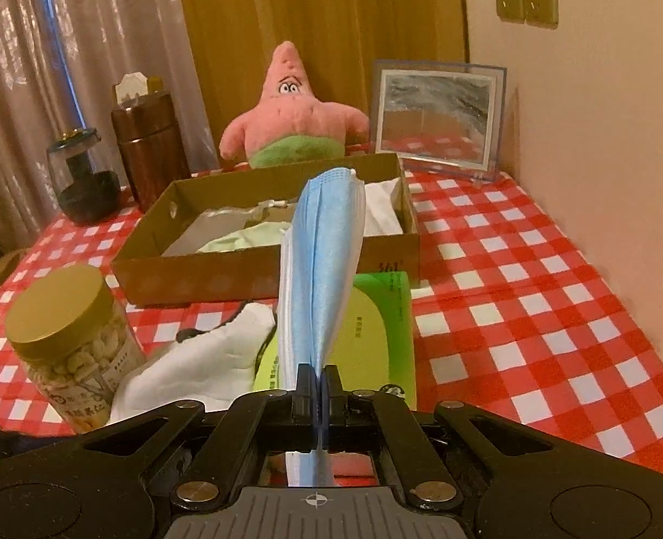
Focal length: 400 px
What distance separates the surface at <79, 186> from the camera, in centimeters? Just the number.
56.5
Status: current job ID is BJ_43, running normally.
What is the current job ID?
It is BJ_43.
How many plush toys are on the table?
There is one plush toy on the table.
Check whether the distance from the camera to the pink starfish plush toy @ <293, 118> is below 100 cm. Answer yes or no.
yes
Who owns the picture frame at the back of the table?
The photo can't tell me that.
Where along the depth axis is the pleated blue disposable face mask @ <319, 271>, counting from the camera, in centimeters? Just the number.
14.0
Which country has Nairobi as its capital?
Nairobi is the capital of Kenya.
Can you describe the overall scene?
A black gripper is holding a light blue item above a table with a red and white checked cloth. On the table are a cardboard box, a plush toy, a jar, a picture frame and several other things. Curtains and a wooden panel are behind it.
